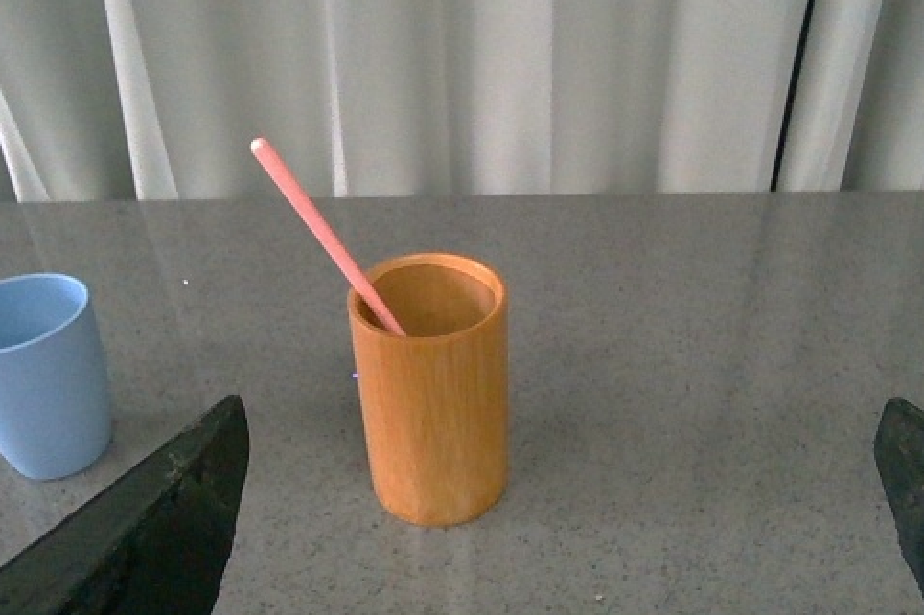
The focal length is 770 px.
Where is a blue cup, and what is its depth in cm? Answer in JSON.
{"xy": [35, 389], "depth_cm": 39.9}
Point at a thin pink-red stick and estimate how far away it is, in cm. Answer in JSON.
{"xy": [261, 150], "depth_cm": 32.1}
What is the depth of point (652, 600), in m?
0.374
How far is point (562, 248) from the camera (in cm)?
67.5
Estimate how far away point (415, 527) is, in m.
0.411
